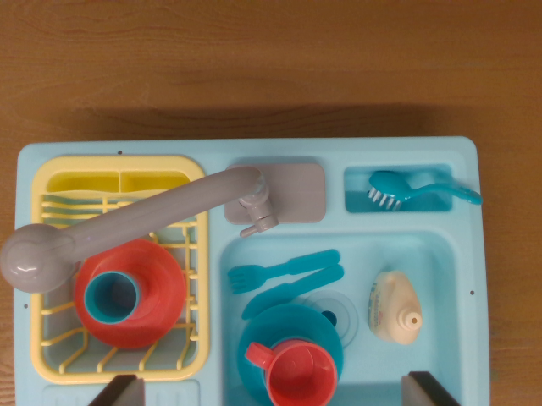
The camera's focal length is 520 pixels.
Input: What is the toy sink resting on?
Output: A brown wooden surface
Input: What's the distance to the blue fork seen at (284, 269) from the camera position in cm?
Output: 49.1 centimeters, roughly.
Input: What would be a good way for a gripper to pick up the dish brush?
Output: Grip it by the handle
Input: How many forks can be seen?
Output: One
